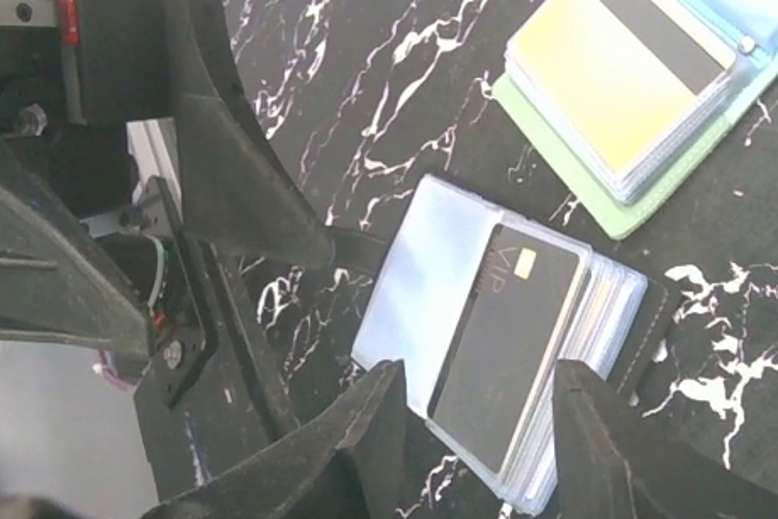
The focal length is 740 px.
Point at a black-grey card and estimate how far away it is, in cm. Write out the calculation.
Position in the image: (519, 309)
Edges: (466, 447), (544, 241)
Size in pixels = √((544 - 466)² + (447 - 241)²) = 220 px
True size ≈ 8.4 cm
Depth = focal length × true size / size in pixels = 740 × 8.4 / 220 = 28.3 cm
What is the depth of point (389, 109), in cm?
39.2
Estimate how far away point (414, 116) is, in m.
0.375
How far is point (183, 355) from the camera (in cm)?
49.9
